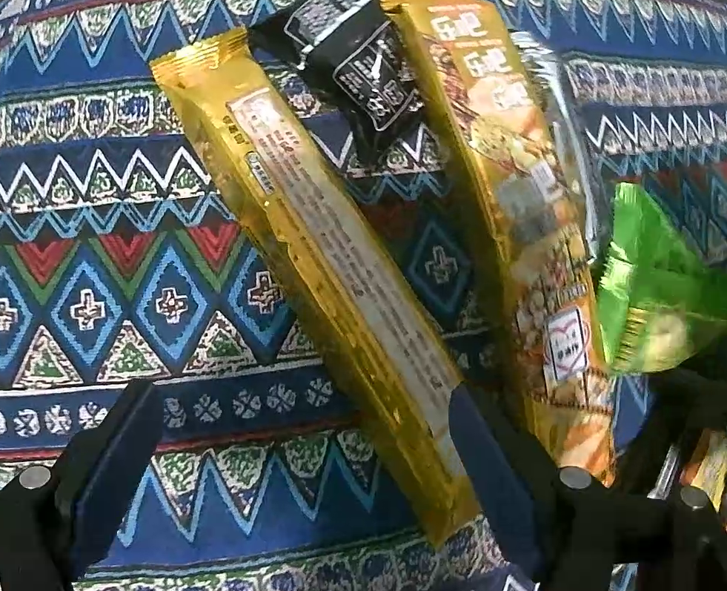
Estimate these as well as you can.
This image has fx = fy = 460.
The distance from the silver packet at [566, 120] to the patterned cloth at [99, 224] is 206 millimeters.
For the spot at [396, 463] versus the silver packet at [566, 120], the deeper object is the silver packet at [566, 120].
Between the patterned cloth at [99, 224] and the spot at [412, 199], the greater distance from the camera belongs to the spot at [412, 199].
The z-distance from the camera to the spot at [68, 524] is 60 millimeters.
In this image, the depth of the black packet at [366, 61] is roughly 161 millimeters.
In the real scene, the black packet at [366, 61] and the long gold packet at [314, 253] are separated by 81 millimeters, point to point.
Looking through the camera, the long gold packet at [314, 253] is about 147 millimeters away.
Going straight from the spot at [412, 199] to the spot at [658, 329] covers 120 millimeters.
